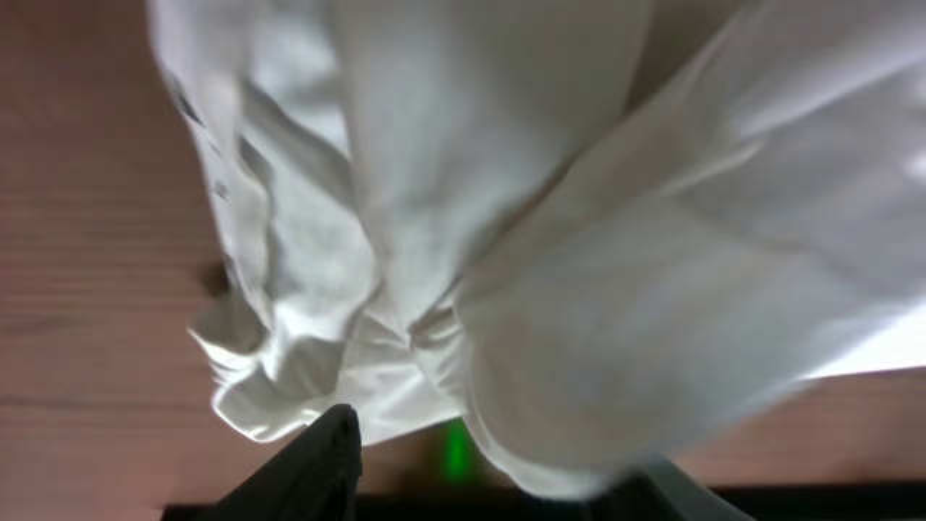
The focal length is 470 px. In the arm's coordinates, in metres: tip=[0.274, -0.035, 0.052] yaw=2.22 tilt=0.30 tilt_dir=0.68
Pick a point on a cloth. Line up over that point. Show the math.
Cloth: at (570, 203)
Where the gripper would land: (462, 260)
Gap right in the picture ≈ 0.028 m
Gap up in the picture ≈ 0.018 m
Picture right, in the arm's axes = (cos(yaw), sin(yaw)) = (cos(2.22), sin(2.22)) = (-0.605, 0.797)
Picture up, in the arm's axes = (-sin(yaw), cos(yaw)) = (-0.797, -0.605)
Move = gap right × picture right + gap up × picture up = 0.028 × (-0.605, 0.797) + 0.018 × (-0.797, -0.605) = (-0.031, 0.011) m
New position = tip + move = (0.274, -0.035) + (-0.031, 0.011) = (0.243, -0.024) m
Distance to move = √((-0.031)² + 0.011²) = 0.033 m
Lined up before the move (within 0.02 m)? 0.033 ≥ 0.02, so no
